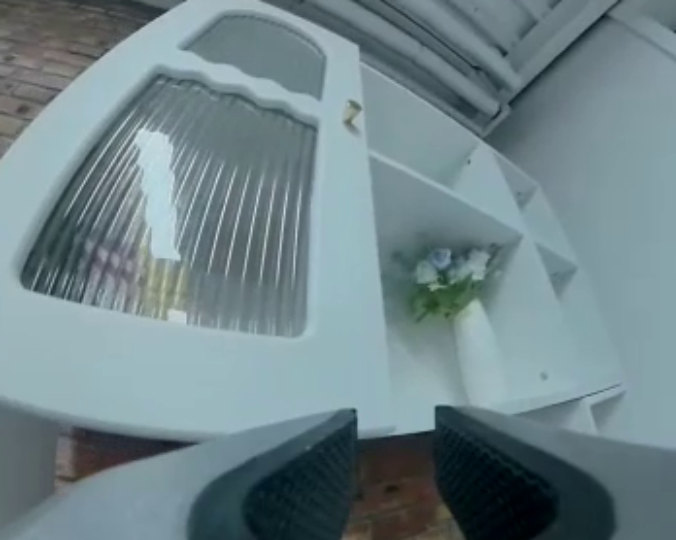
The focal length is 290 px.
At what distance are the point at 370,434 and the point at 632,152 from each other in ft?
4.32

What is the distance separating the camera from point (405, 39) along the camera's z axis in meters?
0.95

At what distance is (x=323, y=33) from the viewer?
459 mm

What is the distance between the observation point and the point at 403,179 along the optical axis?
0.40 metres

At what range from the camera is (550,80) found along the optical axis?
3.646 ft

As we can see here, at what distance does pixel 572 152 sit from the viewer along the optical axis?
3.174 feet

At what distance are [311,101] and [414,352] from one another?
468 millimetres

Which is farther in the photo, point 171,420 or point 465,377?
point 465,377

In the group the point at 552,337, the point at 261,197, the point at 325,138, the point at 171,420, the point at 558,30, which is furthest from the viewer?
the point at 558,30

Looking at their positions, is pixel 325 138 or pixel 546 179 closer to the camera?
pixel 325 138

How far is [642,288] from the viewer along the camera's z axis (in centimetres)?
64.2

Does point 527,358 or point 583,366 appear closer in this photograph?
point 527,358

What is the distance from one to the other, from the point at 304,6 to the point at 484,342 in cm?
123.5

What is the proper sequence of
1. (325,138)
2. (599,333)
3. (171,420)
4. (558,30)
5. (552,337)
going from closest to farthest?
(171,420), (325,138), (552,337), (599,333), (558,30)

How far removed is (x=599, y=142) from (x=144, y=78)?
142.8 cm

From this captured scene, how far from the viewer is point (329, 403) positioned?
16.9cm

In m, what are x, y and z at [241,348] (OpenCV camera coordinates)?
(-0.055, 0.044, 0.162)

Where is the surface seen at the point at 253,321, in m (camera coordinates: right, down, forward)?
(-0.056, 0.034, 0.191)

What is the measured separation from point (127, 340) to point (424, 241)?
18.79 inches

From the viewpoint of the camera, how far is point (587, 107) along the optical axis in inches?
35.86

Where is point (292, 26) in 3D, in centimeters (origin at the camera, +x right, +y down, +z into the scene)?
(-9.4, -42.5, 43.1)

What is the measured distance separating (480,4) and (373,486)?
6.312 feet

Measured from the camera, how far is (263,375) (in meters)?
0.15
